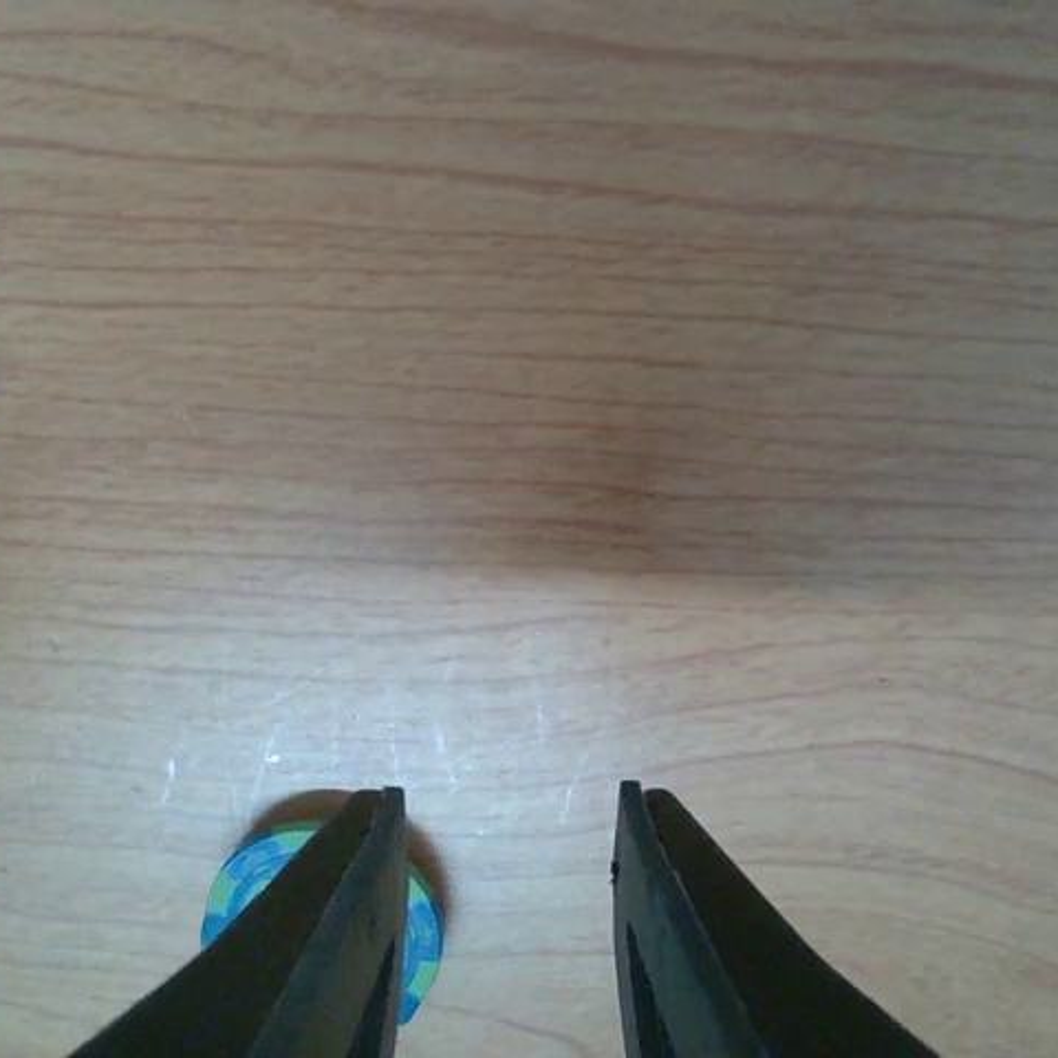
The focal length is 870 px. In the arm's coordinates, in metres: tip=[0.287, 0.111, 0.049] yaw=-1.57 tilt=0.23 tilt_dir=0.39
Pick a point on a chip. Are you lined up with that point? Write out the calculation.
Chip: pixel (424, 935)
Going straight down, the gripper lands at: (536, 686)
Offset right in the picture ≈ -0.018 m
Offset up in the picture ≈ -0.043 m
Picture right, in the arm's axes = (cos(yaw), sin(yaw)) = (cos(-1.57), sin(-1.57)) = (0.001, -1.000)
Picture up, in the arm's axes = (-sin(yaw), cos(yaw)) = (1.000, 0.001)
Move = offset right * picture right + offset up * picture up = -0.018 * (0.001, -1.000) + (-0.043) * (1.000, 0.001) = (-0.043, 0.018) m
Target = tip + move = (0.287, 0.111) + (-0.043, 0.018) = (0.244, 0.129) m
Distance to move = sqrt((-0.043)^2 + 0.018^2) = 0.047 m
Lined up (within 0.02 m)? 0.047 >= 0.02, so no
